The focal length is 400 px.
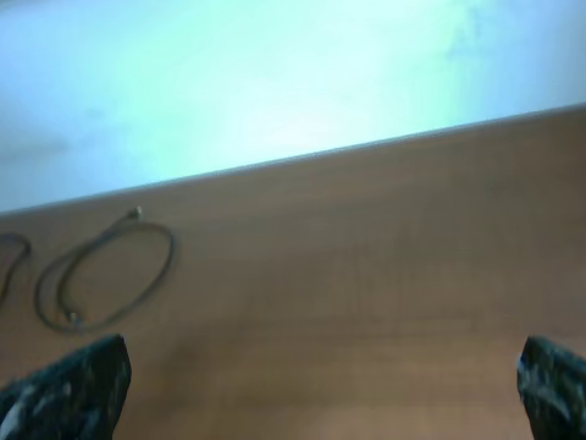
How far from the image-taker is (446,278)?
1.493 ft

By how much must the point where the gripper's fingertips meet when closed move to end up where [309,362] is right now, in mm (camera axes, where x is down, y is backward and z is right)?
(121, -339, 11)

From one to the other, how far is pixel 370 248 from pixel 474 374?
20.9 centimetres

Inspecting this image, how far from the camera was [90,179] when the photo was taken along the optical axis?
877 millimetres

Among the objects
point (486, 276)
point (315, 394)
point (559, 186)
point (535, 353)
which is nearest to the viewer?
point (535, 353)

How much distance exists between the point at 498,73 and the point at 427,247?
13.13 inches

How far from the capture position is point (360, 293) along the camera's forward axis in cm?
47.8

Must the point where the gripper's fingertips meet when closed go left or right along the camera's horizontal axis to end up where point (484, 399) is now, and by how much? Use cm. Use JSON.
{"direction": "right", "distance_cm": 16.6}

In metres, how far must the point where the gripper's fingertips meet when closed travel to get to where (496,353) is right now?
0.35

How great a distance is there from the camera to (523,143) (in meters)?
0.59

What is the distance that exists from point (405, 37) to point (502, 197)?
0.29m

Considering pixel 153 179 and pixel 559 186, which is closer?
pixel 559 186

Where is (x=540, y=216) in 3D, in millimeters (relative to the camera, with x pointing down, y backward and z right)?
(-4, -476, 313)

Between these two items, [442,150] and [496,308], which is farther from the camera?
[442,150]

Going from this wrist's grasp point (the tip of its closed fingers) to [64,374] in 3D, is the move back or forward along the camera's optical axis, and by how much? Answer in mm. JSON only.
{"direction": "back", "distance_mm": 19}

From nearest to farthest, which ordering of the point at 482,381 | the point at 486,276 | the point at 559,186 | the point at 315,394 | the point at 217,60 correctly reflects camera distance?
the point at 482,381 < the point at 315,394 < the point at 486,276 < the point at 559,186 < the point at 217,60

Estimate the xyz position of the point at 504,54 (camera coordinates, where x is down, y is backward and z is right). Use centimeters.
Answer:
(-25.9, -59.2, 33.2)

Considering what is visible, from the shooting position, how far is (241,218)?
67.9 cm

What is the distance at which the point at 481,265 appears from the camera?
17.80 inches

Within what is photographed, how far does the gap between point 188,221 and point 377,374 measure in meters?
0.45

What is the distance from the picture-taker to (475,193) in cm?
54.5

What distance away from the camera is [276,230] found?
24.53 inches

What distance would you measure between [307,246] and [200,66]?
0.36 meters

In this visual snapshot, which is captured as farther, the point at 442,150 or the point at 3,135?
the point at 3,135

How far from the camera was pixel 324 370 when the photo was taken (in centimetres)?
42.0

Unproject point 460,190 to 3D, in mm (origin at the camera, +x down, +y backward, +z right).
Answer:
(-44, -559, 245)

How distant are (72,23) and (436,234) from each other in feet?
2.17
